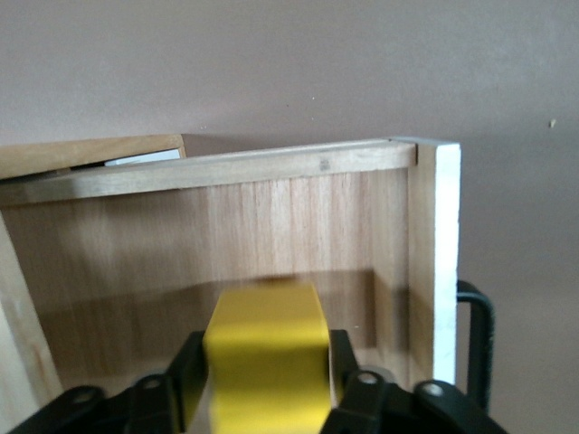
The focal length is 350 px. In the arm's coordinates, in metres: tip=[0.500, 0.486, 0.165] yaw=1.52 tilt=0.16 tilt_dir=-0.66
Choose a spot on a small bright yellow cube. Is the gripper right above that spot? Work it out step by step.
Small bright yellow cube: pixel (265, 354)
Where the gripper would land: (268, 345)
Error right in the picture ≈ 0.002 m
Error up in the picture ≈ 0.014 m, after correcting for the viewing angle (in raw pixels, the point is below the landing spot)
Picture right, in the arm's axes = (cos(yaw), sin(yaw)) = (cos(1.52), sin(1.52)) = (0.051, 0.999)
Picture up, in the arm's axes = (-sin(yaw), cos(yaw)) = (-0.999, 0.051)
Move = error right · picture right + error up · picture up = 0.002 · (0.051, 0.999) + 0.014 · (-0.999, 0.051) = (-0.014, 0.003) m
Goal = tip + move = (0.500, 0.486) + (-0.014, 0.003) = (0.486, 0.489) m
Distance to move = √((-0.014)² + 0.003²) = 0.014 m
Lined up (within 0.02 m)? 0.014 < 0.02, so yes
